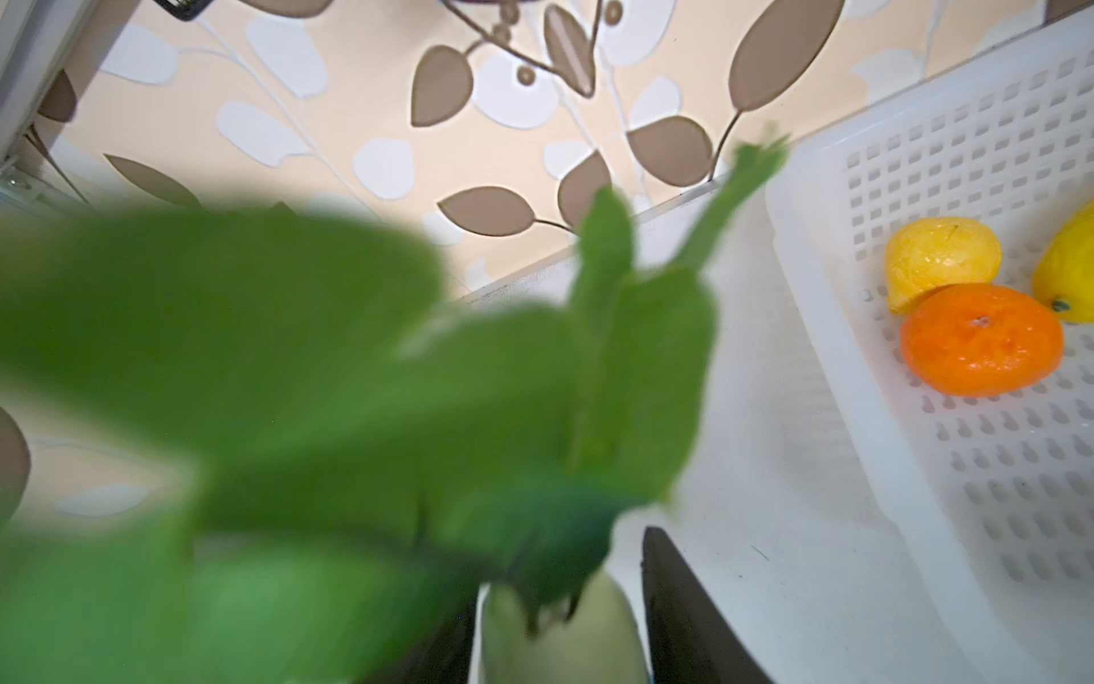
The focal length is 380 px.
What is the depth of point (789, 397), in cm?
27.4
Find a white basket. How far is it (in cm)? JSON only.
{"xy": [978, 146], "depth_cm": 22.6}
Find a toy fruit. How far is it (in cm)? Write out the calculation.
Position in the image: (982, 340)
Edge pixels: (982, 284), (982, 396)
Size in the image = 396 − 284 = 112 px
Physical size ≈ 5.6 cm
Distance = focal length × physical size / size in the image = 380 × 5.6 / 112 = 19.0 cm
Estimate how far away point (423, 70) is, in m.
0.353
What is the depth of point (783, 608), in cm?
22.2
